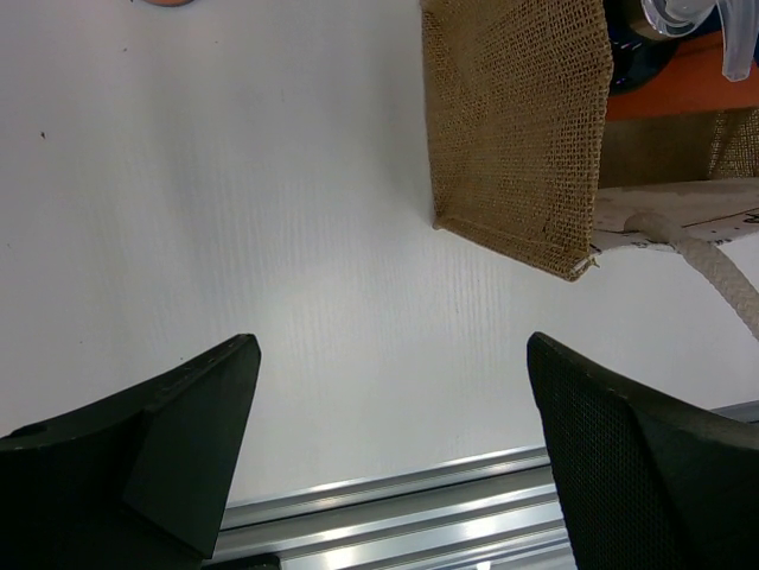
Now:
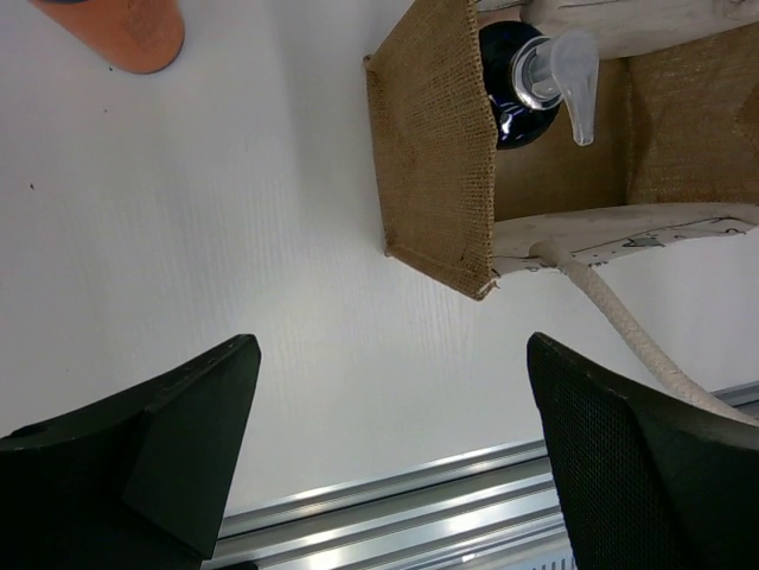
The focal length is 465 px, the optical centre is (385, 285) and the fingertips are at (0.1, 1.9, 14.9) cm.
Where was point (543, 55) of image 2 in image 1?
out of view
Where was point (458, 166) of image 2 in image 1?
[546, 116]
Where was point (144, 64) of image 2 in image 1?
out of view
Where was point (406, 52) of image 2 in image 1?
out of view
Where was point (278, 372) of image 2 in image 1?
[307, 356]
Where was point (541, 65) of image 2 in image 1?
out of view
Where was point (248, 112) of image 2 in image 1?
[285, 57]
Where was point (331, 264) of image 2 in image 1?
[372, 236]
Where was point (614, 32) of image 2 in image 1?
out of view
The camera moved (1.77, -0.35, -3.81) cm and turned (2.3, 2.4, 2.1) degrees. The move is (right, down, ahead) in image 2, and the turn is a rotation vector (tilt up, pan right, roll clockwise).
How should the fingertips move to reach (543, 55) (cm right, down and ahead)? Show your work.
In image 1: out of view, so can't triangulate
Depth ~ 17.2 cm
Right of the camera = (x - centre x) * depth / focal length = (543 - 385) * 17.2 / 465 = 5.8 cm
Down from the camera = (y - centre y) * depth / focal length = (55 - 285) * 17.2 / 465 = -8.5 cm
Offset = (right, down, depth) - fingertips = (5.8, -8.5, 17.2) - (0.1, 1.9, 14.9) = (5.7, -10.4, 2.3) cm
Between the fingers? no
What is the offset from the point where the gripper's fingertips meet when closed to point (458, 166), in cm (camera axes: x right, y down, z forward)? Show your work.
In image 1: (546, 116)
Lens distortion: small
With the camera's turn undone = (546, 116) rotated by (-2.3, -2.4, -2.1) degrees = (517, 134)
Disparity in x = 517 - 458 = 59 px
Pixels from centre = 517 - 385 = 132 px
Depth = (focal length * move right - pixels from centre * move ahead) / disparity = (465 * 1.77 - 132 * (-3.81)) / 59 = (823.05 - (-502.92)) / 59 = 1325.97 / 59 = 22.5 cm
Right of the camera = (x - centre x) * depth / focal length = (458 - 385) * 22.5 / 465 = 3.5 cm
Down from the camera = (y - centre y) * depth / focal length = (166 - 285) * 22.5 / 465 = -5.8 cm
Offset = (right, down, depth) - fingertips = (3.5, -5.8, 22.5) - (0.1, 1.9, 14.9) = (3.4, -7.7, 7.6) cm
Between the fingers? no
